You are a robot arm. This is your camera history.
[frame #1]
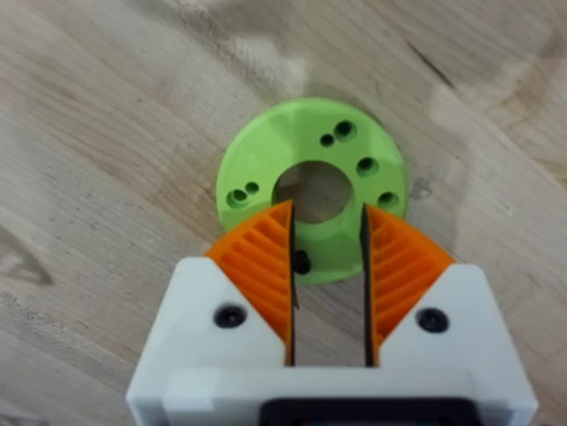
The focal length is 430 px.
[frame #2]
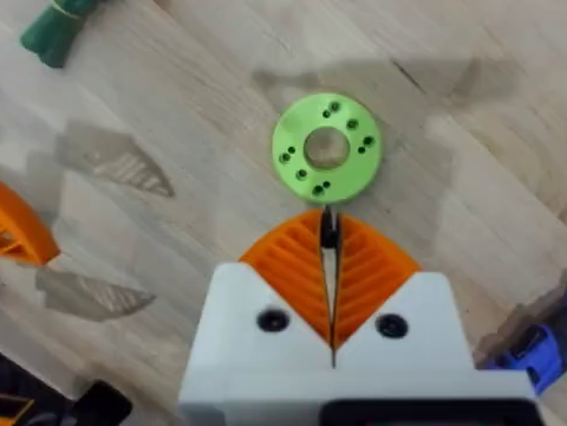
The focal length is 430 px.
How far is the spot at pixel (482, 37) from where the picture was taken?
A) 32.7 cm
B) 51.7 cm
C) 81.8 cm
A) 32.7 cm
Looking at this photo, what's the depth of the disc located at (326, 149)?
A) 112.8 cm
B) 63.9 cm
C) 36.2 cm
C) 36.2 cm
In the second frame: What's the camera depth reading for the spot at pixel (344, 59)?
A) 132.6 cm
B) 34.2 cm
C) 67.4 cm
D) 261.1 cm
B) 34.2 cm
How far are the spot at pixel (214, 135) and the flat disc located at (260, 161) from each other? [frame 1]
2.6 cm
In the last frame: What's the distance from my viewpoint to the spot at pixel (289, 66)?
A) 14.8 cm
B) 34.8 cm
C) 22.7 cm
B) 34.8 cm
